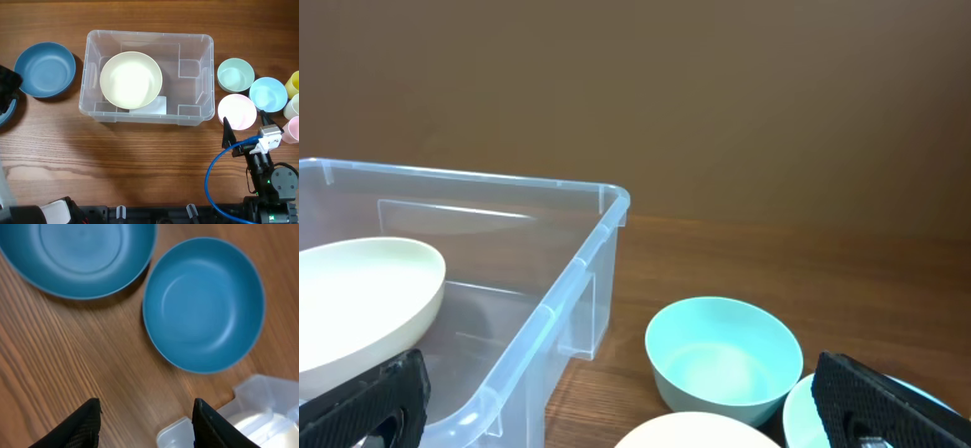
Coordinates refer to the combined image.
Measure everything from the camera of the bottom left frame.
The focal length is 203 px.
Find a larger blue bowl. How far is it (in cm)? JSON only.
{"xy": [73, 252], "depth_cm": 29.5}
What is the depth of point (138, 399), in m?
0.33
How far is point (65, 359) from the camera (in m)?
0.30
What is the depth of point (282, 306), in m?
0.39
